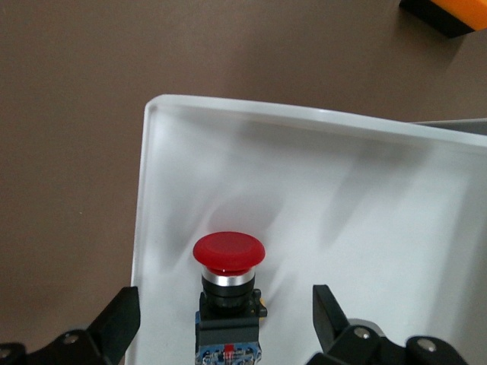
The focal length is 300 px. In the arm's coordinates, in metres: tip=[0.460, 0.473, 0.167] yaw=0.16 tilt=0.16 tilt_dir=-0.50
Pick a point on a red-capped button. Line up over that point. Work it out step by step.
Red-capped button: at (227, 253)
Where the gripper would land: (225, 290)
Offset right in the picture: about 0.001 m
Offset up in the picture: about 0.021 m
Picture right, in the arm's axes = (cos(yaw), sin(yaw)) = (cos(0.16), sin(0.16)) = (0.987, 0.159)
Picture up, in the arm's axes = (-sin(yaw), cos(yaw)) = (-0.159, 0.987)
Move = offset right * picture right + offset up * picture up = 0.001 * (0.987, 0.159) + 0.021 * (-0.159, 0.987) = (-0.002, 0.021) m
Goal = tip + move = (0.460, 0.473) + (-0.002, 0.021) = (0.458, 0.494) m
Distance to move = sqrt((-0.002)^2 + 0.021^2) = 0.021 m
Already lined up (within 0.02 m)? 0.021 >= 0.02, so no
